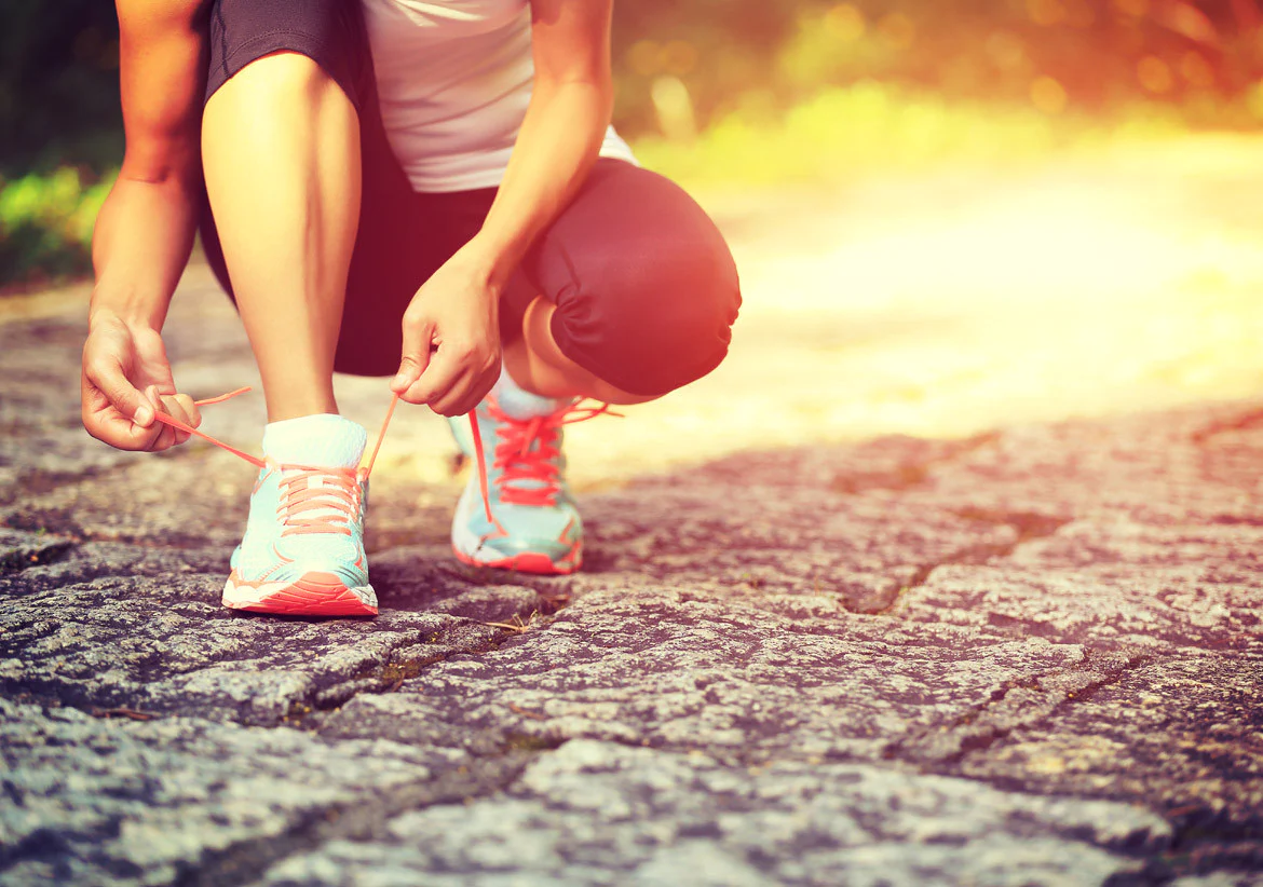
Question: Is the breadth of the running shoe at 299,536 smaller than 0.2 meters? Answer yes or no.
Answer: Yes

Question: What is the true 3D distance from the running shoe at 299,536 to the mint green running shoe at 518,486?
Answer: Approximately 0.27 meters

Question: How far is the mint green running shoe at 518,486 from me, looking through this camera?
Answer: Approximately 1.44 meters

